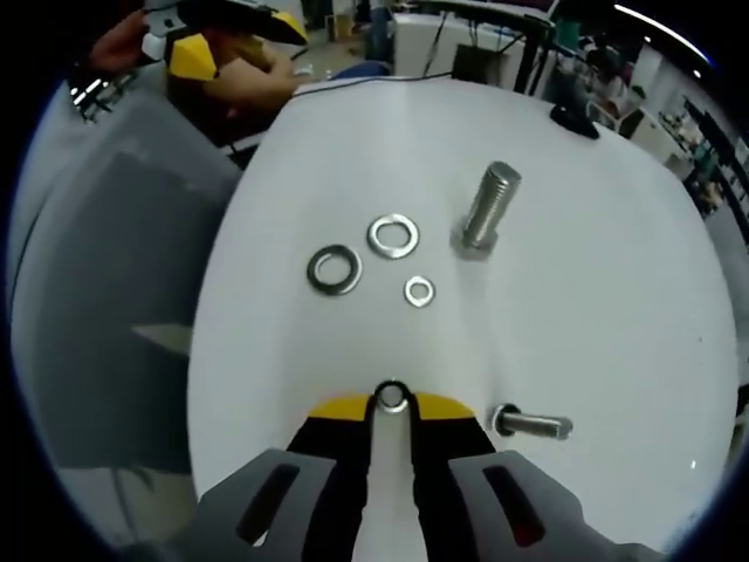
The segment joining the large bolt at pixel (487, 208) and the large washer at pixel (394, 237) has a length of 6.7 centimetres.
Given the large bolt at pixel (487, 208) and the small bolt at pixel (531, 425), the farther one from the lens is the large bolt.
The span of the large washer from edge to edge is 3.6 centimetres.
The camera's distance to the small washer comes out to 12.6 centimetres.
